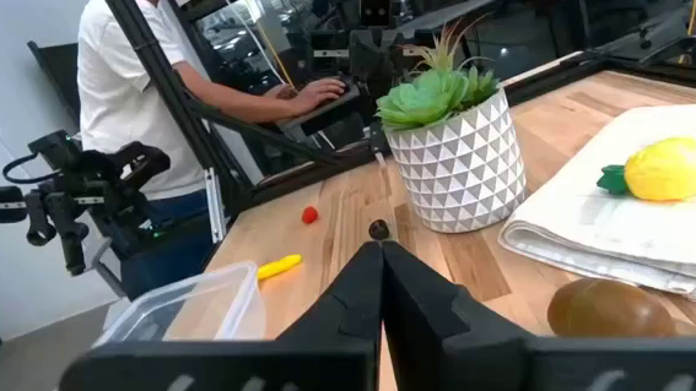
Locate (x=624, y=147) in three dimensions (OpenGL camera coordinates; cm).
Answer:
(28.2, 4.9, -40.4)

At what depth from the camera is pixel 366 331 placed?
6.1 cm

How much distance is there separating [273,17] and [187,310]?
3.103 meters

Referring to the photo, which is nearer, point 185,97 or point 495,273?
point 495,273

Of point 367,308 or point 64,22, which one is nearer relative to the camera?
point 367,308

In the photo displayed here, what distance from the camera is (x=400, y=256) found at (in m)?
0.095

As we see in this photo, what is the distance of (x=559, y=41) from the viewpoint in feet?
9.495

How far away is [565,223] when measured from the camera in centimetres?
34.2

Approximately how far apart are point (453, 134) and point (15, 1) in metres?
3.135

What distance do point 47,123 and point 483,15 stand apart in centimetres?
255.7

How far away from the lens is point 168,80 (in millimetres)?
716

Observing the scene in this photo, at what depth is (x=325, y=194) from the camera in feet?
2.311

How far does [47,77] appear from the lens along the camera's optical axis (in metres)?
2.334

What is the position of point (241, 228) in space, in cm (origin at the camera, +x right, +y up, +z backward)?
(-19.6, -6.0, -73.1)

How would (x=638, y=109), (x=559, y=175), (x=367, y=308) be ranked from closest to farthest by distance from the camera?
(x=367, y=308), (x=559, y=175), (x=638, y=109)

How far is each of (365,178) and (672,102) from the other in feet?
1.422

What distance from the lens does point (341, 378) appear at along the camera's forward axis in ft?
0.120
